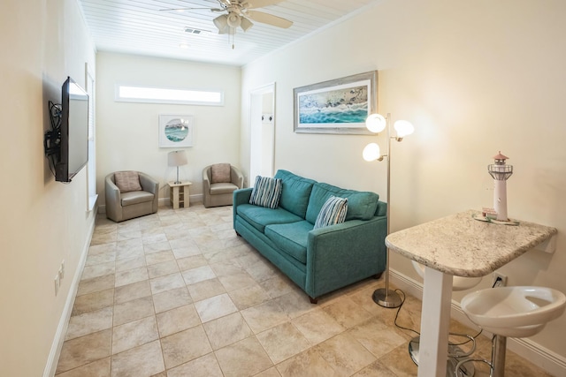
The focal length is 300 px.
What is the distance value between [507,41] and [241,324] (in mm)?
2763

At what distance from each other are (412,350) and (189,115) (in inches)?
209

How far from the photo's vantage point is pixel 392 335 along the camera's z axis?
2.23 meters

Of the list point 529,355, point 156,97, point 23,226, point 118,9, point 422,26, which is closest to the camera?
point 23,226

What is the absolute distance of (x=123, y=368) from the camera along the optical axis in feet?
6.20

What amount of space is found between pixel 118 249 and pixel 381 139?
336 centimetres

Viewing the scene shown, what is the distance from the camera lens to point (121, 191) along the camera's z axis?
516 centimetres

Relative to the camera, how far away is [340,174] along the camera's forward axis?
3.56m

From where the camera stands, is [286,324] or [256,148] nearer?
[286,324]

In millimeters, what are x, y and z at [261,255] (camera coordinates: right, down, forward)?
(-261, 811, 3627)

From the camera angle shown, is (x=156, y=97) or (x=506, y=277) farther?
(x=156, y=97)

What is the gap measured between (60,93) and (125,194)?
10.1 feet

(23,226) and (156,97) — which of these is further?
(156,97)

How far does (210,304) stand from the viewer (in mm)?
2609

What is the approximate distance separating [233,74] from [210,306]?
16.2 ft

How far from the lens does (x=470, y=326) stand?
7.67 feet

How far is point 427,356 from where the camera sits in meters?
1.47

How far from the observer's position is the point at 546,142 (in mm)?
1875

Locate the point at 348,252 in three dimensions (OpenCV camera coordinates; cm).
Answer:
(58, 57, 269)

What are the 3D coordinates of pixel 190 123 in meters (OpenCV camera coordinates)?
(-1.81, -1.28, 5.90)

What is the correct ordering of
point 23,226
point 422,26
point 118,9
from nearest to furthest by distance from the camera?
1. point 23,226
2. point 422,26
3. point 118,9

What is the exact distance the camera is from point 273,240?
3.11m

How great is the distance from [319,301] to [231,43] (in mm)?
3794
